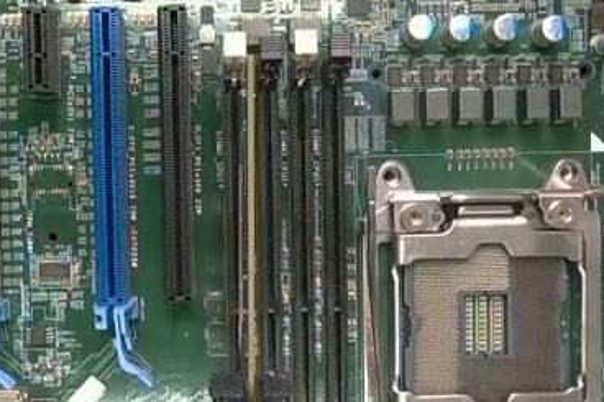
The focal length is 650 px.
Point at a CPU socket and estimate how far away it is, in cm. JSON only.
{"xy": [491, 276], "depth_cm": 20.3}
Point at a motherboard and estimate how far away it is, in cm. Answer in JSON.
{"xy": [192, 130], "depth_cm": 20.4}
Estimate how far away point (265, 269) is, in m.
0.20
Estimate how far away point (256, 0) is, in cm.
20.3
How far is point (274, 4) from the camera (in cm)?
20.3
